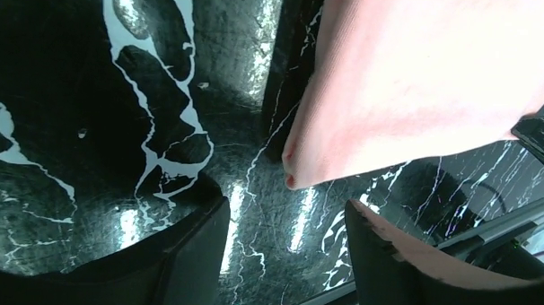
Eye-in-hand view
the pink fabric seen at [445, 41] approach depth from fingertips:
6.9 centimeters.
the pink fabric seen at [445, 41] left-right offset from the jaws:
Right 7.6 centimeters.
